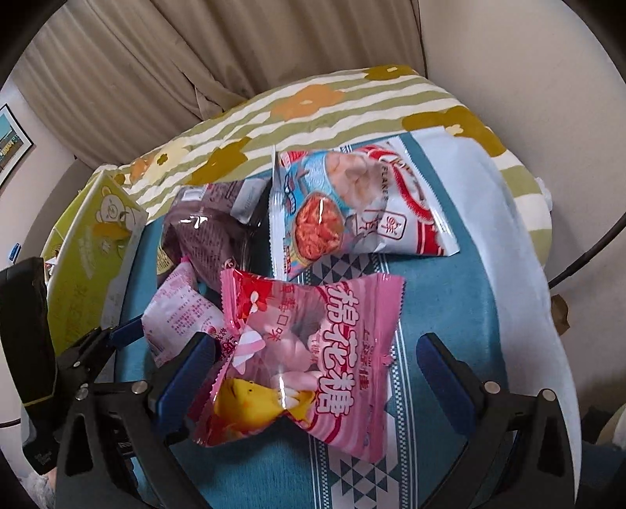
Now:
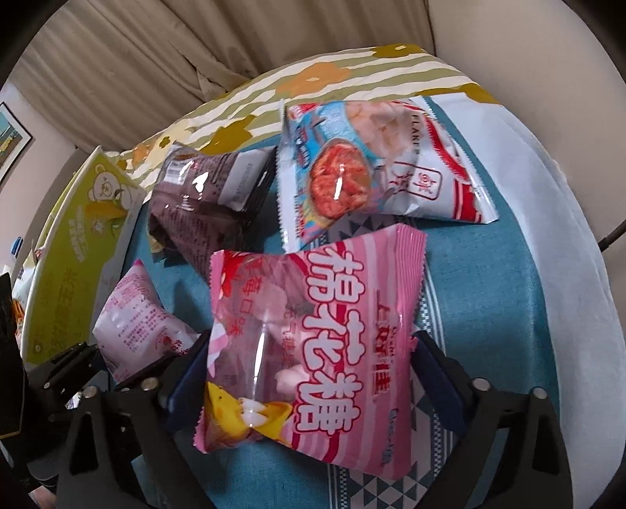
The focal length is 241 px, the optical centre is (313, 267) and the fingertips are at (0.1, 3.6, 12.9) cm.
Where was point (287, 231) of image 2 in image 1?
[277, 267]
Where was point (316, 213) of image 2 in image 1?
[299, 255]
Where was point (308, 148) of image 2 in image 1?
[294, 196]
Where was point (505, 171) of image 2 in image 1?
[471, 206]
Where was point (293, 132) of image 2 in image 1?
[283, 178]
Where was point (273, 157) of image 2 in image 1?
[268, 192]
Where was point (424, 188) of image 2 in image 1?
[391, 230]
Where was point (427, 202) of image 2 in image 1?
[393, 241]
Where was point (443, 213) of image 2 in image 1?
[408, 250]
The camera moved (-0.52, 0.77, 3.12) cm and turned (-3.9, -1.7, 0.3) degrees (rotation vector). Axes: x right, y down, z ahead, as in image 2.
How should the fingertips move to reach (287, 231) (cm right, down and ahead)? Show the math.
Same point in image 1: (277, 267)
Lens distortion: small
With the camera's turn undone = (277, 267) rotated by (3.9, 1.7, -0.3) degrees = (284, 251)
Disparity in y = 251 - 231 = 20 px
Pixels from centre = 251 - 267 = -16 px
Depth = (focal length × move down - pixels from centre × move ahead) / disparity = (241 × 0.77 - (-16) × 3.12) / 20 = (185.57 - (-49.92)) / 20 = 235.49 / 20 = 11.8 cm
Right of the camera = (x - centre x) × depth / focal length = (287 - 313) × 11.8 / 241 = -1.3 cm
Down from the camera = (y - centre y) × depth / focal length = (231 - 267) × 11.8 / 241 = -1.8 cm
Offset = (right, down, depth) - fingertips = (-1.3, -1.8, 11.8) - (0.1, 3.6, 12.9) = (-1.4, -5.4, -1.1) cm
Between the fingers? no
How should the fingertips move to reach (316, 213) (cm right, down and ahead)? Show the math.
Same point in image 1: (299, 255)
Lens distortion: small
With the camera's turn undone = (299, 255) rotated by (3.9, 1.7, -0.3) degrees = (306, 239)
Disparity in y = 239 - 213 = 26 px
Pixels from centre = 239 - 267 = -28 px
Depth = (focal length × move down - pixels from centre × move ahead) / disparity = (241 × 0.77 - (-28) × 3.12) / 26 = (185.57 - (-87.36)) / 26 = 272.93 / 26 = 10.5 cm
Right of the camera = (x - centre x) × depth / focal length = (316 - 313) × 10.5 / 241 = 0.1 cm
Down from the camera = (y - centre y) × depth / focal length = (213 - 267) × 10.5 / 241 = -2.4 cm
Offset = (right, down, depth) - fingertips = (0.1, -2.4, 10.5) - (0.1, 3.6, 12.9) = (0.0, -6.0, -2.4) cm
Between the fingers? no
